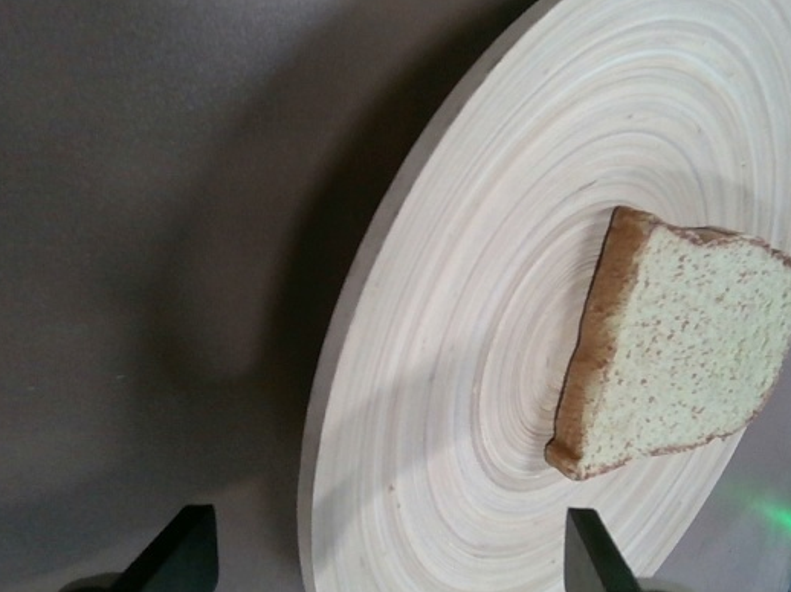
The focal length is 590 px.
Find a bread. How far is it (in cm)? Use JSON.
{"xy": [690, 353], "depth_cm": 27.8}
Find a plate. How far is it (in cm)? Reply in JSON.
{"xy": [471, 405], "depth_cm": 22.1}
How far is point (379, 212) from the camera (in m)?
0.14
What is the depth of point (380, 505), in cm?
18.6
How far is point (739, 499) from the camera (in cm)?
60.0
